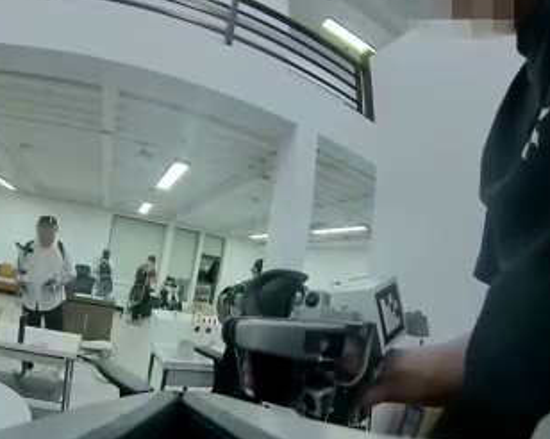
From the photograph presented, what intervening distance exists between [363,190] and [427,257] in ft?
6.697

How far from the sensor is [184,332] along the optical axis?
3854 millimetres

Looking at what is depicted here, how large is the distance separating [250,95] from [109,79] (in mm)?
1018

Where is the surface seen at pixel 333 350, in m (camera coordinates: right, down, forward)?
(0.047, 0.092, 0.190)

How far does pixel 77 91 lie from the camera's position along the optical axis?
2.037m

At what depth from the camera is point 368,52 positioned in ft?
10.387

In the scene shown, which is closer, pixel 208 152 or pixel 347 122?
pixel 347 122

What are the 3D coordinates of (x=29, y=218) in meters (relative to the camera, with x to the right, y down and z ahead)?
(-4.337, -0.195, 3.574)

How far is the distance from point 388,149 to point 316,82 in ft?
2.926

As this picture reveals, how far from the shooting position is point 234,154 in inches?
129.48

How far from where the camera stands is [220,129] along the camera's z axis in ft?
9.122

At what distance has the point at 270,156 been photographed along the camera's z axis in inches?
130.39

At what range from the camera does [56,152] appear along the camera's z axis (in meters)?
3.119

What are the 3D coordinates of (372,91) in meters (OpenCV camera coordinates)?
(1.107, -1.382, 3.029)

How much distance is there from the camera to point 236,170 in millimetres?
3722

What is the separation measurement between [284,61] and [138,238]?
3.546m

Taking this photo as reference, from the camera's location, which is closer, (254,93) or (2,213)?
(254,93)

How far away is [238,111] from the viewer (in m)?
2.045

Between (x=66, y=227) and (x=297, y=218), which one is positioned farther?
(x=66, y=227)

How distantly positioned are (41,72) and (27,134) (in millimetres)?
1520

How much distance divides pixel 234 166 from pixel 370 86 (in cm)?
186.1
